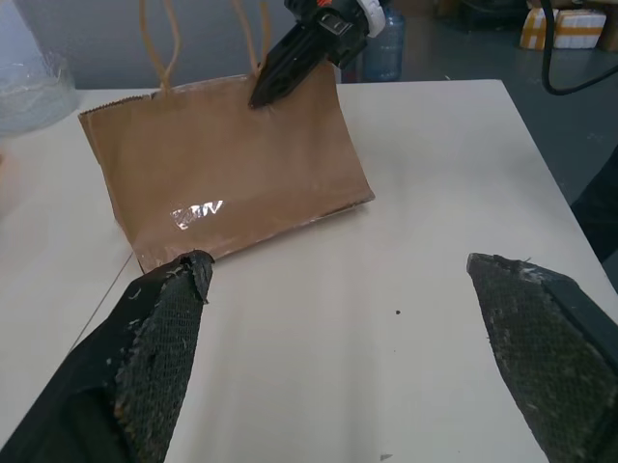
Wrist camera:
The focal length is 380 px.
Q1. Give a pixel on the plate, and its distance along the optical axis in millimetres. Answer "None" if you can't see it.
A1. None

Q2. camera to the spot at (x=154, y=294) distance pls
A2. The depth at the spot at (x=154, y=294) is 73 millimetres.

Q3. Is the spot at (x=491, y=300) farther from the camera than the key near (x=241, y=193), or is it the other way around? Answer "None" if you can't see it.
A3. None

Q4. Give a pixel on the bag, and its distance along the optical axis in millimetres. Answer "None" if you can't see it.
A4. (x=223, y=174), 304 millimetres

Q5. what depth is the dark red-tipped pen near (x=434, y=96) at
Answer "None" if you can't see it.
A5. None

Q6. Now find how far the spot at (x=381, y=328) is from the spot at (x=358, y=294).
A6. The spot at (x=358, y=294) and the spot at (x=381, y=328) are 31 millimetres apart.

